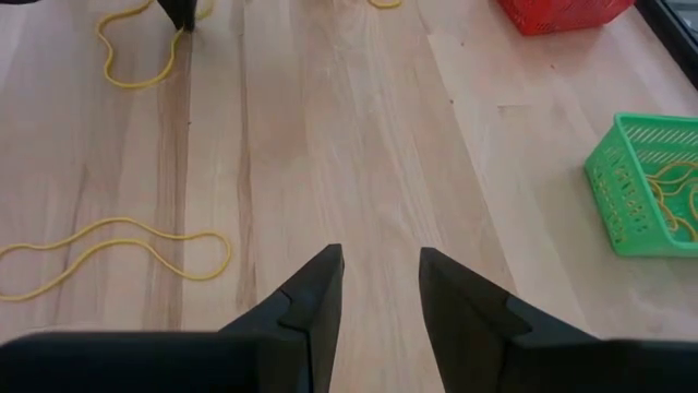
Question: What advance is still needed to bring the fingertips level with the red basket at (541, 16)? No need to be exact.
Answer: Moving straight along its axis, the tool tip reaches the level of the red basket at (541, 16) after 32 cm.

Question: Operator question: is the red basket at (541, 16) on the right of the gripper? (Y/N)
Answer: Y.

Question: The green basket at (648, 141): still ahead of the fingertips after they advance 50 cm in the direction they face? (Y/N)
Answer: N.

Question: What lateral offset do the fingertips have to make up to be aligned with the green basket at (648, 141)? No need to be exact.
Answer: Measured left/right from the fingertips, the green basket at (648, 141) sits 25 cm right.

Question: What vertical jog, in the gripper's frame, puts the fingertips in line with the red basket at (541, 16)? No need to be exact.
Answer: To bring the jaws onto the red basket at (541, 16) vertically in the wrist view, the gripper should travel 11 cm up.

